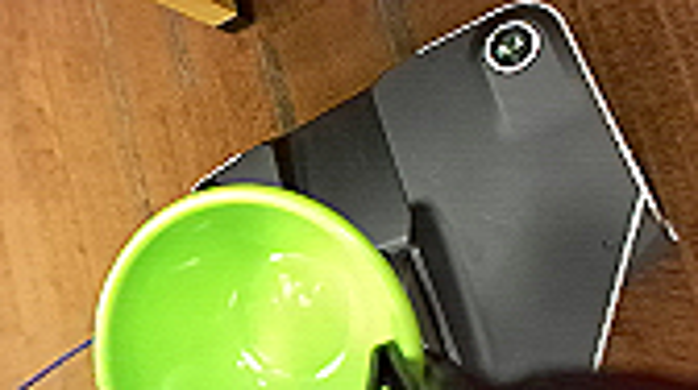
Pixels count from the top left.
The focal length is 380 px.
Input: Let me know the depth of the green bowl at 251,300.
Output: 16.8 cm
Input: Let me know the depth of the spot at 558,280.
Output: 41.9 cm
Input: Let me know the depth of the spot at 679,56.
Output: 55.8 cm
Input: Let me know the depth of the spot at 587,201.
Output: 40.4 cm
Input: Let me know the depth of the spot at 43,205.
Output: 144.1 cm
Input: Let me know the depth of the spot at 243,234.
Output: 15.8 cm
